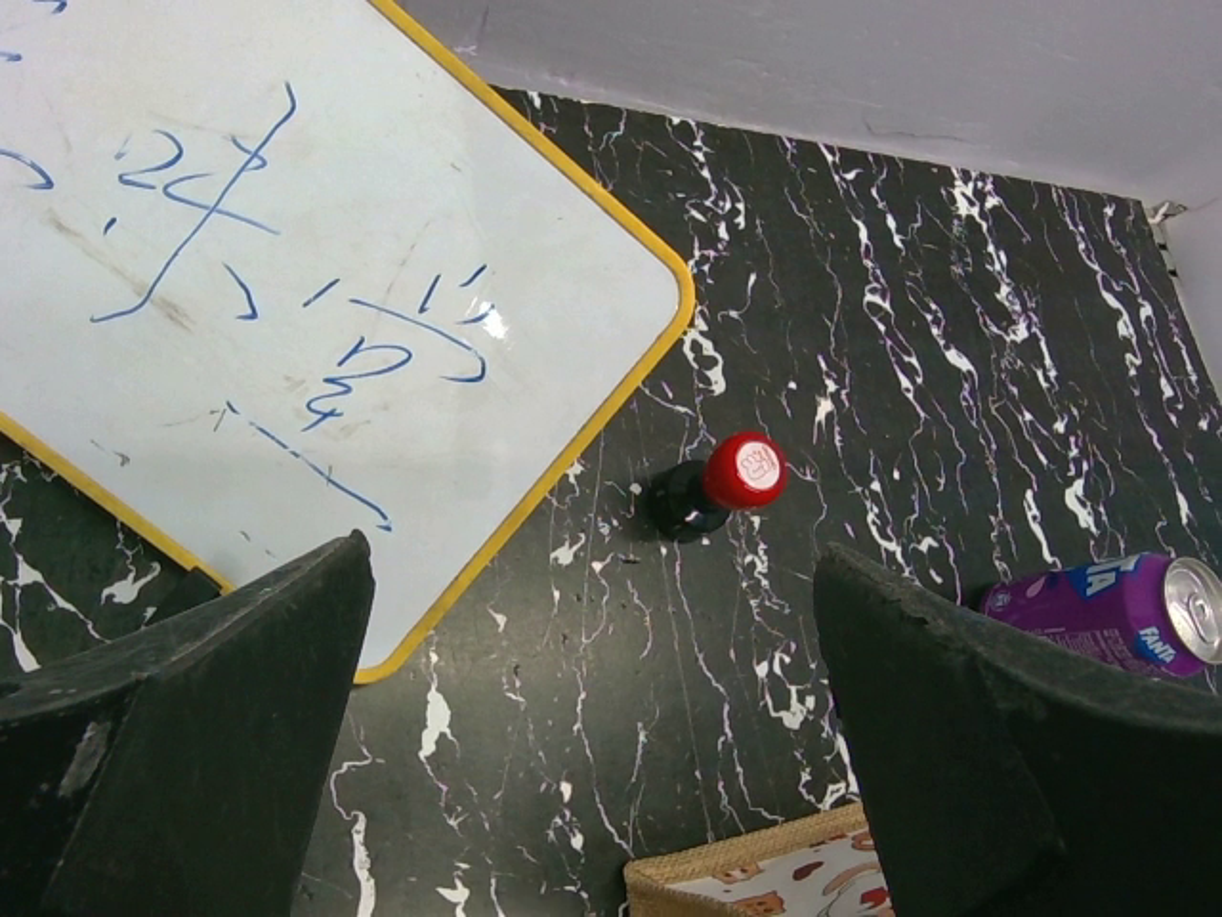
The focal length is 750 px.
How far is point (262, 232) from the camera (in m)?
0.27
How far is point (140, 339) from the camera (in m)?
0.27
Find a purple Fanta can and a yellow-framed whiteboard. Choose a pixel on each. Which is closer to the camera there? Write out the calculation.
Purple Fanta can: pixel (1108, 612), depth ≈ 38.6 cm
Yellow-framed whiteboard: pixel (287, 287), depth ≈ 27.3 cm
Comparison: 27.3 < 38.6
Answer: yellow-framed whiteboard
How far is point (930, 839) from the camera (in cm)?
9.3
